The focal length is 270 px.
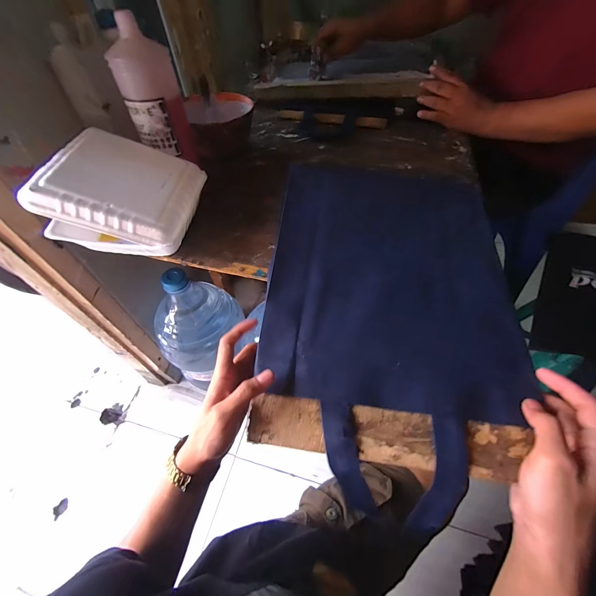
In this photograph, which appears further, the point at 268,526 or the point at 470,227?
the point at 268,526

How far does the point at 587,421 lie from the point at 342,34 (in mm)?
1016

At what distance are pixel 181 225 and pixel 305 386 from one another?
0.276 metres

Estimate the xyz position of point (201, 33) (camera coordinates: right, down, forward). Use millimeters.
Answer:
(-282, -768, 787)

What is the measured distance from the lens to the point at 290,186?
1.391 feet

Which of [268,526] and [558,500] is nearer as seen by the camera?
[558,500]

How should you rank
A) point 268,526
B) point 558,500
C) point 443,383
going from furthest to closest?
point 268,526 > point 443,383 > point 558,500

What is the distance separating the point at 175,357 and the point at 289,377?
574 millimetres

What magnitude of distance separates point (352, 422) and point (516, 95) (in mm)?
910

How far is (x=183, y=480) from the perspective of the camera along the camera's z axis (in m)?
0.273

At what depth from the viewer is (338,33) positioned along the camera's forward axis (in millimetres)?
771

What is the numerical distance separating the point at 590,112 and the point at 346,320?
735 millimetres

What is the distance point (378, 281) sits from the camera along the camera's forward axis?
342mm

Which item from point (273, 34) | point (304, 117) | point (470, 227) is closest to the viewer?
point (470, 227)

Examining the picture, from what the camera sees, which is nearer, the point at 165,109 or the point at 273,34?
the point at 165,109

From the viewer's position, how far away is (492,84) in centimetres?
72.7

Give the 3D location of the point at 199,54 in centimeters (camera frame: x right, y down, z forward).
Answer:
(-30.0, -74.0, 82.4)

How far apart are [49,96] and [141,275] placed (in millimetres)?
343

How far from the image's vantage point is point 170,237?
1.160ft

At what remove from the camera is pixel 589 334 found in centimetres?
54.4

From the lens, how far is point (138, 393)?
932mm

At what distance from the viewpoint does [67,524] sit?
738 millimetres

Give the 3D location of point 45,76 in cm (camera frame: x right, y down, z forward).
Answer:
(-39.6, -34.6, 42.0)
